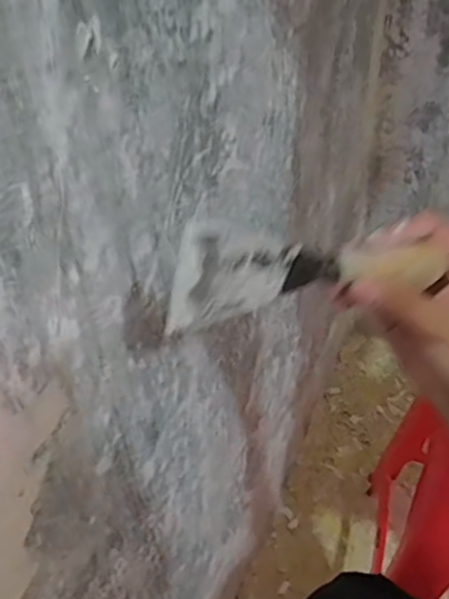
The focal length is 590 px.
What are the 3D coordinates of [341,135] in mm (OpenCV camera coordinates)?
(171, -237, 852)

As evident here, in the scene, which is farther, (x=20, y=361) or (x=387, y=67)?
(x=387, y=67)

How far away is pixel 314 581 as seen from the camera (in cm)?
94.3

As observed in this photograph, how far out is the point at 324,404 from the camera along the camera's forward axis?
1204 millimetres

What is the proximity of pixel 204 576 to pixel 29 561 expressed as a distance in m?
0.43

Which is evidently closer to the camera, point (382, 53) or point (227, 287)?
point (227, 287)

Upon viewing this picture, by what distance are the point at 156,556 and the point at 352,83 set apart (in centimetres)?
65.1

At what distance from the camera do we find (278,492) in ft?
3.35

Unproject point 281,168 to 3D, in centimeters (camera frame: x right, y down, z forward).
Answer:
(6.1, -14.1, 63.3)

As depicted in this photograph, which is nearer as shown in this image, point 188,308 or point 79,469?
point 188,308

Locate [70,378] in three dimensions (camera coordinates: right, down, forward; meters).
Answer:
(-0.094, 0.049, 0.366)

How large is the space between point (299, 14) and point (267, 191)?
6.67 inches

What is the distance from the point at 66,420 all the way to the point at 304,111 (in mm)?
447

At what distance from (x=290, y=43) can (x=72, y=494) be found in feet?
1.46

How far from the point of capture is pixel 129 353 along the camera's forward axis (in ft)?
1.40

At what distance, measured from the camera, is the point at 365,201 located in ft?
3.62

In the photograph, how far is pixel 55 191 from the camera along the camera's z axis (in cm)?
31.3

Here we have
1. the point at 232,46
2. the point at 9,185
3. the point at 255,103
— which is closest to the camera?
the point at 9,185

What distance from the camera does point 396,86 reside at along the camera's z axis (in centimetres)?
95.5

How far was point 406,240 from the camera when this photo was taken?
0.34m

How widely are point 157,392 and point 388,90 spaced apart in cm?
71.4

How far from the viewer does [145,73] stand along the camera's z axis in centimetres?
36.1

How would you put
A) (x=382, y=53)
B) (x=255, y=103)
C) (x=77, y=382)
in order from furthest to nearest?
(x=382, y=53), (x=255, y=103), (x=77, y=382)
